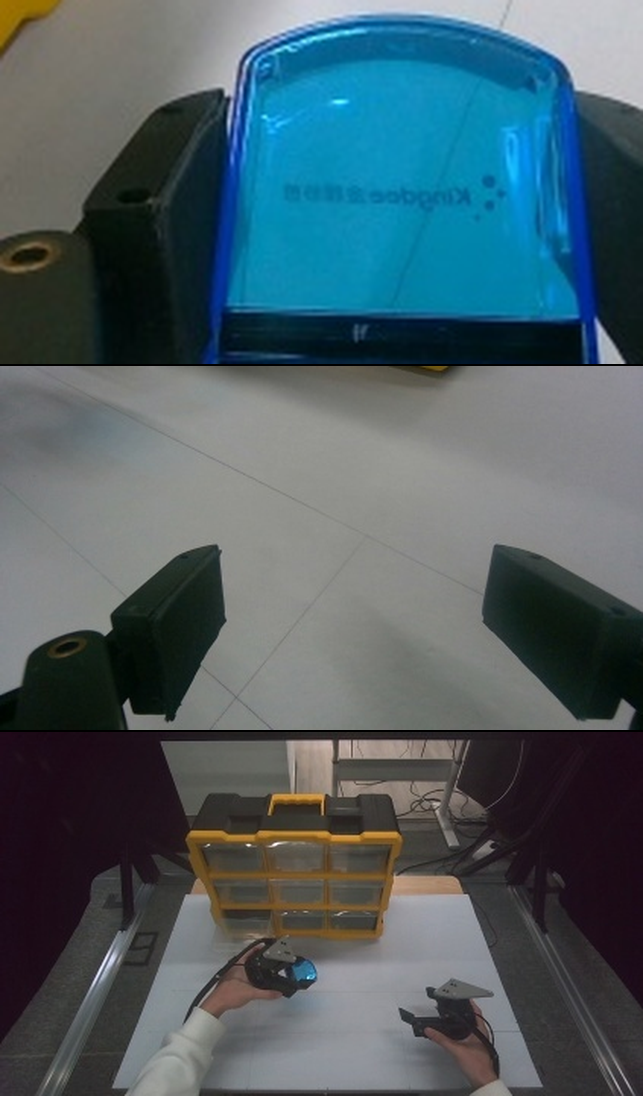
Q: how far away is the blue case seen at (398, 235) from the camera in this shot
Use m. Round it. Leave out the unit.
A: 0.09
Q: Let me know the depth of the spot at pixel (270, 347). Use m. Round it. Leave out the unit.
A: 0.09
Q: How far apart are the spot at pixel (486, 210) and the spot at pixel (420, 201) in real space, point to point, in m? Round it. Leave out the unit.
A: 0.01
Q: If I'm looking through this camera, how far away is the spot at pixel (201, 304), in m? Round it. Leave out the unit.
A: 0.09
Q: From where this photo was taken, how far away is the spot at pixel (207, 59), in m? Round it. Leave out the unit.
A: 0.22
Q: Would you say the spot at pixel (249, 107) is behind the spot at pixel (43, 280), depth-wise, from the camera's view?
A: Yes
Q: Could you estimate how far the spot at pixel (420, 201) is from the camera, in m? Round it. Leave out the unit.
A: 0.09
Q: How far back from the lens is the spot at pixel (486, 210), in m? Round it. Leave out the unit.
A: 0.09
